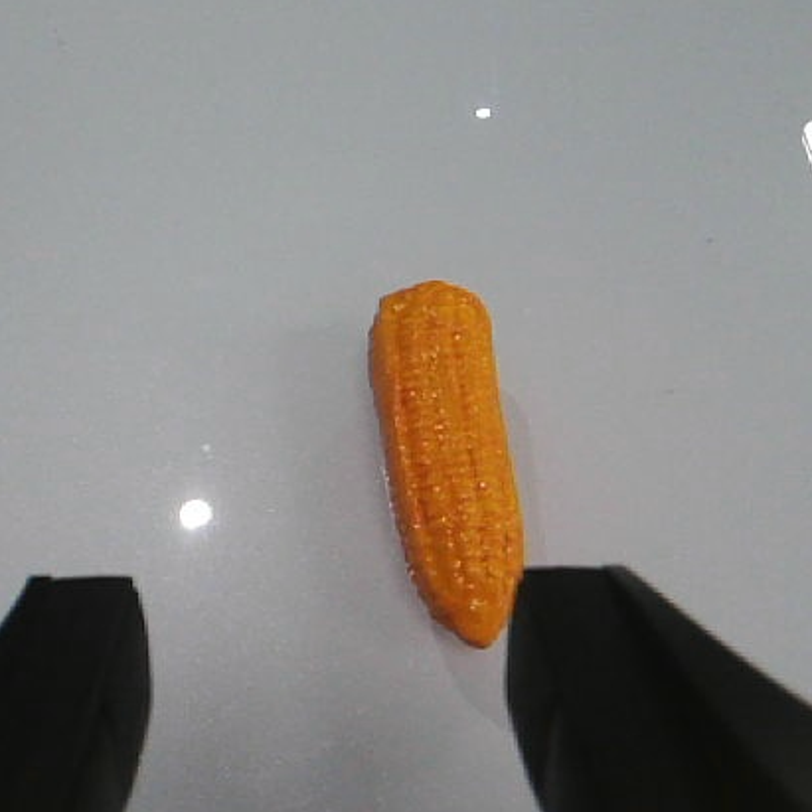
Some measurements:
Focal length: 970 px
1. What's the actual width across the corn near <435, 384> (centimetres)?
4.0 centimetres, roughly.
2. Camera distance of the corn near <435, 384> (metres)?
Looks like 0.329 metres.
